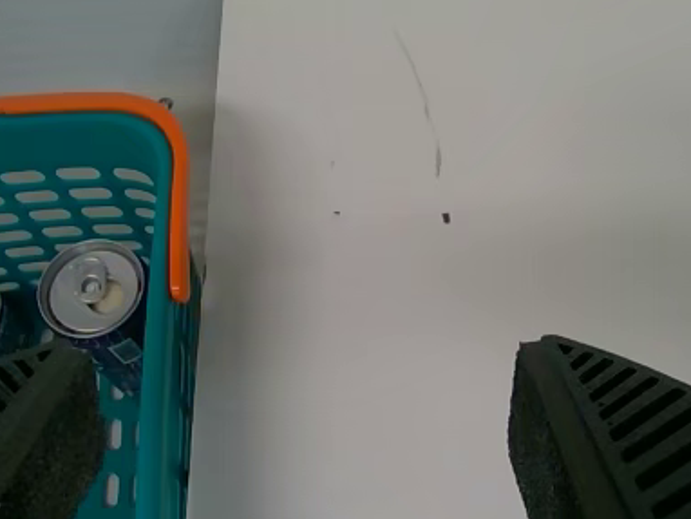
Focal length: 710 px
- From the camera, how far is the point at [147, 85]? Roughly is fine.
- The point at [147, 85] is at a depth of 601 millimeters.
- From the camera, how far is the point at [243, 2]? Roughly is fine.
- The point at [243, 2] is at a depth of 448 millimeters.
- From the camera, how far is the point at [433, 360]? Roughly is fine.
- The point at [433, 360] is at a depth of 341 millimeters.
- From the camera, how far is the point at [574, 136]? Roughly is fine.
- The point at [574, 136] is at a depth of 391 millimeters.
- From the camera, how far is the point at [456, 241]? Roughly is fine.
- The point at [456, 241] is at a depth of 368 millimeters.
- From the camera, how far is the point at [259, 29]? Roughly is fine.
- The point at [259, 29] is at a depth of 438 millimeters.
